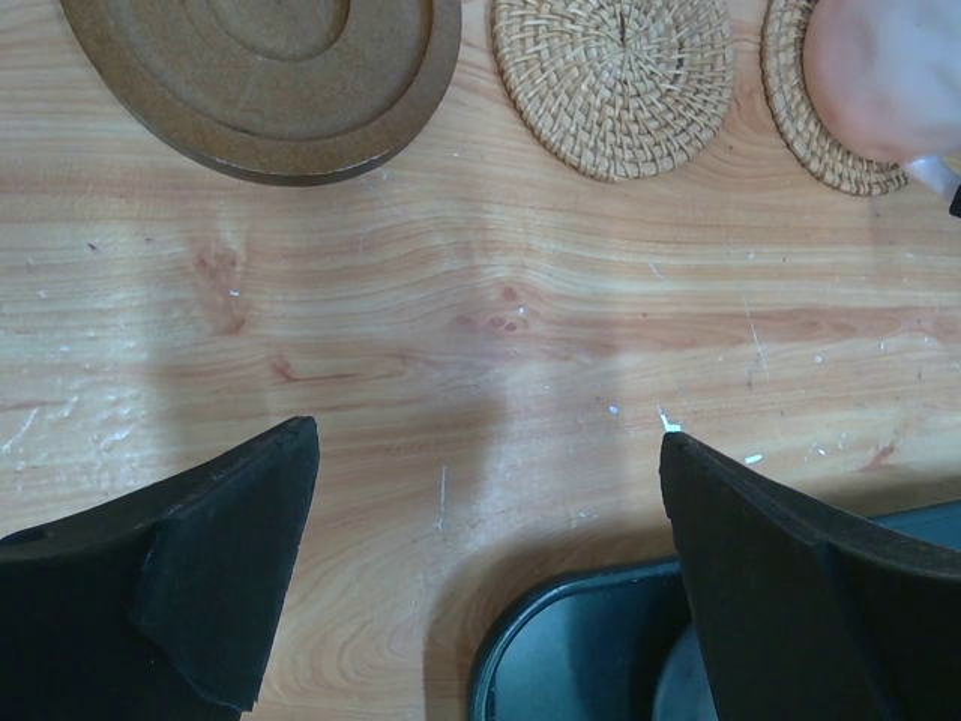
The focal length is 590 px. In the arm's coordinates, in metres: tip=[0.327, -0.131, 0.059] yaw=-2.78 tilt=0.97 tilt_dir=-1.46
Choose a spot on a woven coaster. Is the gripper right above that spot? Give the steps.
Woven coaster: at (622, 83)
Spot straight below the gripper: (440, 428)
Error right in the picture ≈ 0.061 m
Error up in the picture ≈ 0.124 m
Picture right, in the arm's axes = (cos(yaw), sin(yaw)) = (cos(-2.78), sin(-2.78)) = (-0.935, -0.354)
Picture up, in the arm's axes = (-sin(yaw), cos(yaw)) = (0.354, -0.935)
Move = error right × picture right + error up × picture up = 0.061 × (-0.935, -0.354) + 0.124 × (0.354, -0.935) = (-0.013, -0.138) m
Goal = tip + move = (0.327, -0.131) + (-0.013, -0.138) = (0.314, -0.269) m
Length of the move = √((-0.013)² + (-0.138)²) = 0.139 m
Lined up (within 0.02 m)? 0.139 ≥ 0.02, so no
